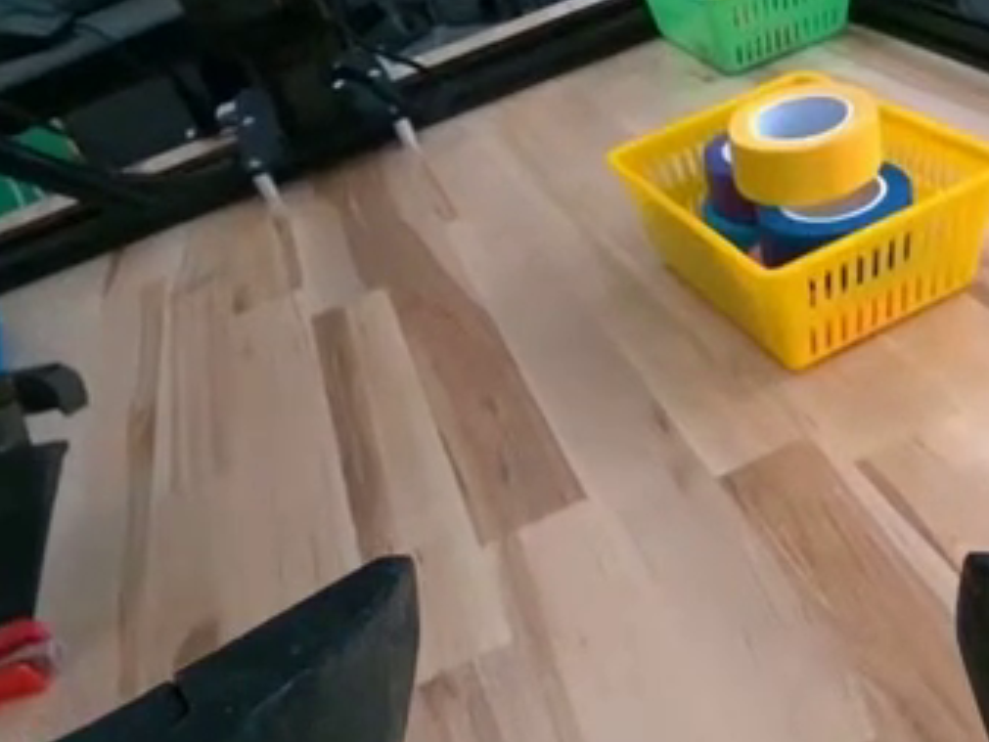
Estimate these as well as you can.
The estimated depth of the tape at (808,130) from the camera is 39 cm.
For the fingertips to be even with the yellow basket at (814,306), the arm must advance 25 cm.
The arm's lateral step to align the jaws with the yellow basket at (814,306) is 7 cm right.
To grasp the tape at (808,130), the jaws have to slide right.
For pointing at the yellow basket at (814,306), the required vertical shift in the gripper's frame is down.
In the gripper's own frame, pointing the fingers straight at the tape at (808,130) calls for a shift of 7 cm right and 3 cm up.
